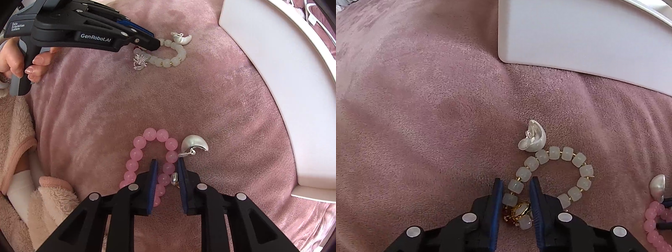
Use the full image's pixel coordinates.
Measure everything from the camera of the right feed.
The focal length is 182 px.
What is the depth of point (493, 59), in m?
0.162
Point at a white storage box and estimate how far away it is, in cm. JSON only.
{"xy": [600, 29], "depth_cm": 11.9}
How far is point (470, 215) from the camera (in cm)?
8.1
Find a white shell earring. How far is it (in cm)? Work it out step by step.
Pixel: (535, 138)
Endpoints: (525, 134), (545, 143)
Apparent size = √((545 - 525)² + (143 - 134)²) = 22 px
Actual size ≈ 1.6 cm
Depth = focal length × actual size / apparent size = 182 × 1.6 / 22 = 13.2 cm
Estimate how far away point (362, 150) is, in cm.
9.3
